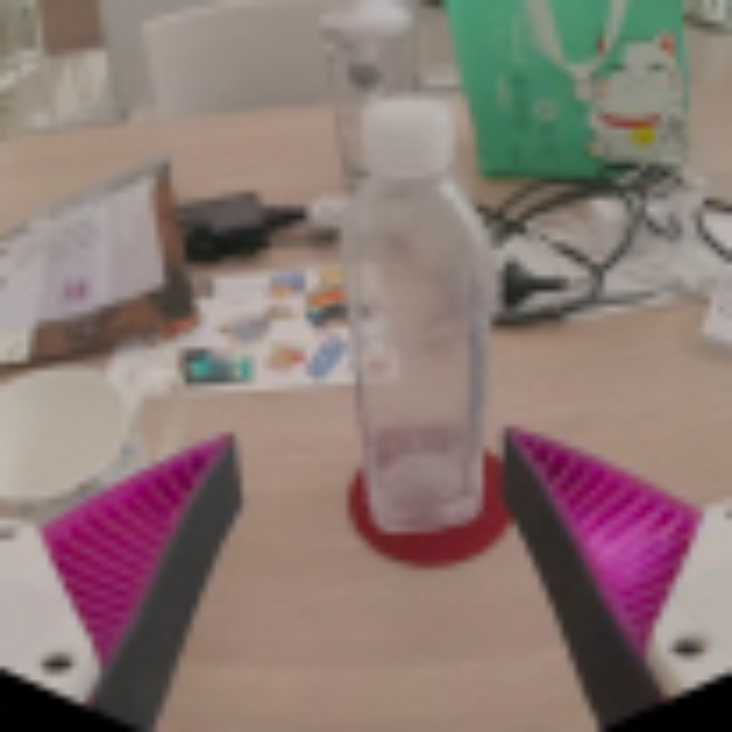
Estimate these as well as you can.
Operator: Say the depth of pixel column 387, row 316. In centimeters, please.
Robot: 22.6 centimeters
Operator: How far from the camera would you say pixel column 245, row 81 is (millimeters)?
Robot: 936 millimeters
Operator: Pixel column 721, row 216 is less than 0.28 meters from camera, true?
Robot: no
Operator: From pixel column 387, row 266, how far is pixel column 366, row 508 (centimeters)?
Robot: 16.1 centimeters
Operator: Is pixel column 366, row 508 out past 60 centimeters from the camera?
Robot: no
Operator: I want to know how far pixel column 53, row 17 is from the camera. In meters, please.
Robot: 2.485 meters
